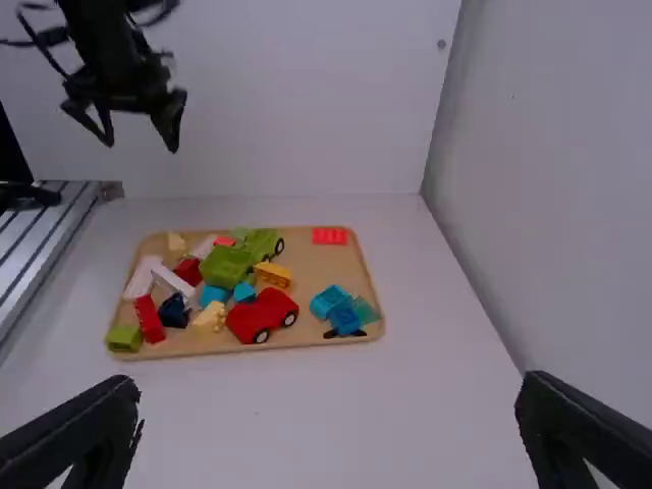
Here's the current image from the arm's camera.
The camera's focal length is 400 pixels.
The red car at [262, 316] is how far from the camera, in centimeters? 54.5 cm
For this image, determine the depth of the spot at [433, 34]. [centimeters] 69.5 cm
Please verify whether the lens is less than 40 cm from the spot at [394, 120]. no
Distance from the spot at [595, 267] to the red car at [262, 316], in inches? 16.0 in
